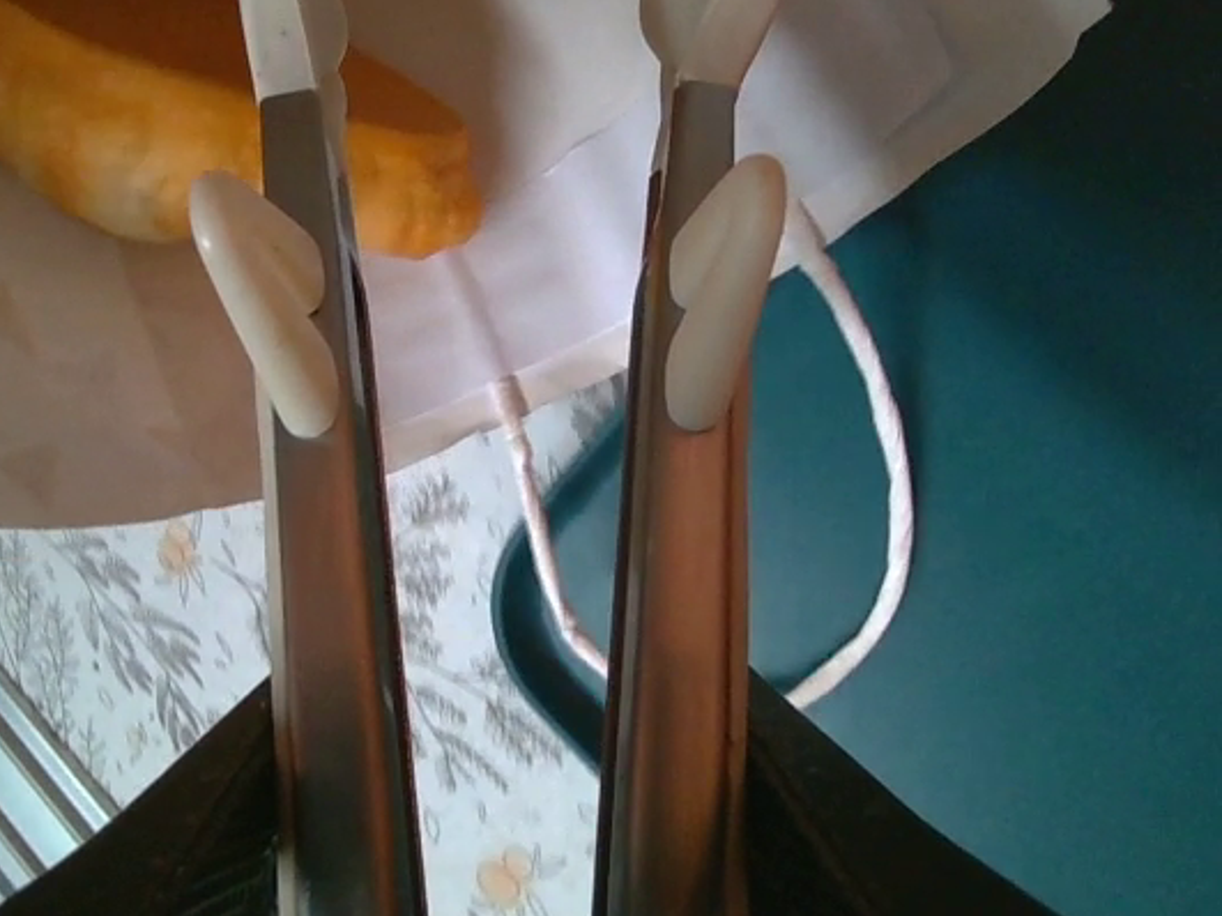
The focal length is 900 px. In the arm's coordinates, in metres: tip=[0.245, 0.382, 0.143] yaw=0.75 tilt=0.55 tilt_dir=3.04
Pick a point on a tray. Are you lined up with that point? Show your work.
Tray: pixel (1039, 542)
Going straight down, the gripper lands at: (507, 708)
Error right in the picture ≈ 0.070 m
Error up in the picture ≈ -0.002 m
Picture right, in the arm's axes = (cos(yaw), sin(yaw)) = (cos(0.75), sin(0.75)) = (0.732, 0.682)
Picture up, in the arm's axes = (-sin(yaw), cos(yaw)) = (-0.682, 0.732)
Move = error right · picture right + error up · picture up = 0.070 · (0.732, 0.682) + (-0.002) · (-0.682, 0.732) = (0.053, 0.046) m
Target = tip + move = (0.245, 0.382) + (0.053, 0.046) = (0.298, 0.428) m
Distance to move = √(0.053² + 0.046²) = 0.070 m
Lined up (within 0.02 m)? 0.070 ≥ 0.02, so no
